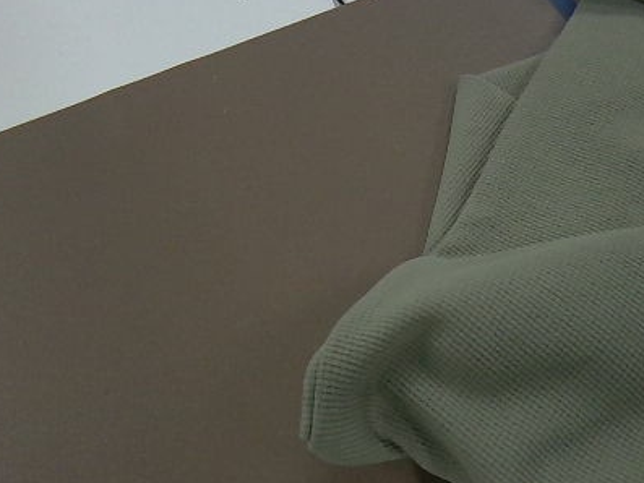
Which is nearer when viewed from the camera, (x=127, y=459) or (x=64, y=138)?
(x=127, y=459)

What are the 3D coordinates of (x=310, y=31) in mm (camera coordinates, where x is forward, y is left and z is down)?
(406, 6, -112)

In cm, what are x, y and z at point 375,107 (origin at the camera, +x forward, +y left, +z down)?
(36.8, -2.6, -6.5)

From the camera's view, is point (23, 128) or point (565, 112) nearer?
point (565, 112)

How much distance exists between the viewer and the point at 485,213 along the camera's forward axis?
32.3 centimetres

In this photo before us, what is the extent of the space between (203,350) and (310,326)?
0.045 metres

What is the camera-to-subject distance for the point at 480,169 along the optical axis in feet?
1.105

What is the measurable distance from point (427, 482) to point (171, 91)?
0.241m

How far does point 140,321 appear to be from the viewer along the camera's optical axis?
327mm

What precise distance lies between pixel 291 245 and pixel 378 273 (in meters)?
0.042

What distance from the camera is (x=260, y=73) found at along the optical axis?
0.395 m

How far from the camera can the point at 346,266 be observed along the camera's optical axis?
322mm

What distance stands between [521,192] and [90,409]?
0.202m

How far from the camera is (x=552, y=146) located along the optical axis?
0.335 m

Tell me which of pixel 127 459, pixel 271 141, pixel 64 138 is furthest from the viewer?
pixel 64 138

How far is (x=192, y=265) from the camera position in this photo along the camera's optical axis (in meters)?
0.338

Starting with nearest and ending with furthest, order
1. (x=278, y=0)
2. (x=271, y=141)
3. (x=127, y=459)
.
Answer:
1. (x=127, y=459)
2. (x=271, y=141)
3. (x=278, y=0)

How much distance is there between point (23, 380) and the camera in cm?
32.2

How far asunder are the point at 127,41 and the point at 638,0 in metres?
0.374

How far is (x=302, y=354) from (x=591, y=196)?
5.50 inches

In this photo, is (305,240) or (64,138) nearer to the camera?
(305,240)

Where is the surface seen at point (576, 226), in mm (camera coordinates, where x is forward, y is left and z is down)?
(311, -107, -6)

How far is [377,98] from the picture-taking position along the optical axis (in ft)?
1.218
